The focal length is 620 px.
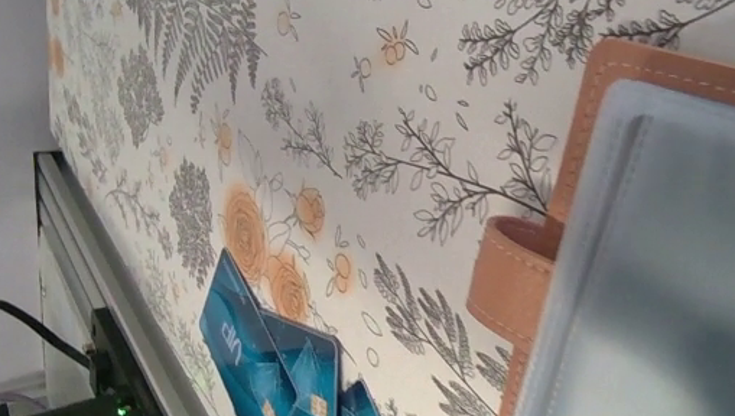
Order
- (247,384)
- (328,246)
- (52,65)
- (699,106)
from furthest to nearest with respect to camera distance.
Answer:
1. (52,65)
2. (247,384)
3. (328,246)
4. (699,106)

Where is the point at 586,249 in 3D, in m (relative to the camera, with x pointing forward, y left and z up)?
(0.111, -0.041, -0.008)

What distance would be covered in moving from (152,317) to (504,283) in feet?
1.03

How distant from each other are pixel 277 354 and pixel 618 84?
18.4 cm

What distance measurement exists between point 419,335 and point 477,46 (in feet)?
0.27

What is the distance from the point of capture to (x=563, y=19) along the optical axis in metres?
0.13

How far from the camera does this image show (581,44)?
0.420ft

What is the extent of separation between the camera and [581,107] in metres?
0.12

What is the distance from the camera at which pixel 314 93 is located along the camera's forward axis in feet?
0.71

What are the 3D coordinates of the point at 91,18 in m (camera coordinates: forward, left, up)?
(0.421, 0.170, 0.117)

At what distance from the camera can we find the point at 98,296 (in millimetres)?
477

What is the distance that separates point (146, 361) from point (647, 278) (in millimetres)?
347

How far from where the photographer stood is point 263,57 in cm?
24.2

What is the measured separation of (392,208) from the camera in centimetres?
18.6

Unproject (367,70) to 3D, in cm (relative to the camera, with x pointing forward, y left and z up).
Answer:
(19.0, -0.1, 4.1)

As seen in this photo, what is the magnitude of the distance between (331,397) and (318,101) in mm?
103

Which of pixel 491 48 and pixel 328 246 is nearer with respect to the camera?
pixel 491 48

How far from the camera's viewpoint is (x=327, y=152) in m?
0.21

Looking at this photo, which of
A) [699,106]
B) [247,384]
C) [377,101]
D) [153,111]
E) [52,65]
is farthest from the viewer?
[52,65]

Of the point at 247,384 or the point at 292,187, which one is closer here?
the point at 292,187

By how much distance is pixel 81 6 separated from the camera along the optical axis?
1.425 feet

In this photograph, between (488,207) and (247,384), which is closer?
(488,207)

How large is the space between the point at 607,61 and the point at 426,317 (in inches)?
3.50
